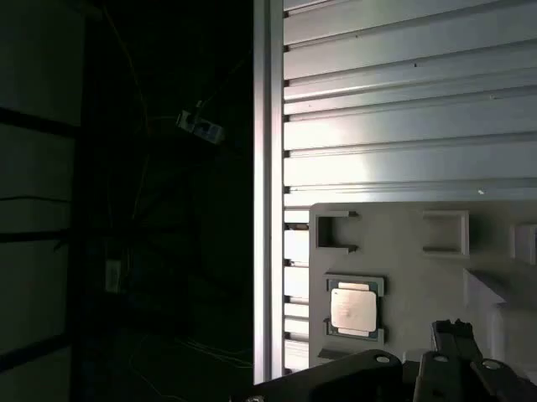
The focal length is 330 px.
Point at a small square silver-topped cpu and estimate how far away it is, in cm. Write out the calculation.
Location: (353, 307)
Endpoints: (331, 308), (376, 312)
Size in pixels = √((376 - 331)² + (312 - 308)²) = 45 px
Real size ≈ 4.3 cm
Depth = focal length · real size / size in pixels = 330 · 4.3 / 45 = 31.5 cm
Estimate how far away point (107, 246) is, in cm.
184.9
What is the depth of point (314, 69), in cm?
36.0
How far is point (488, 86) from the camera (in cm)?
27.2
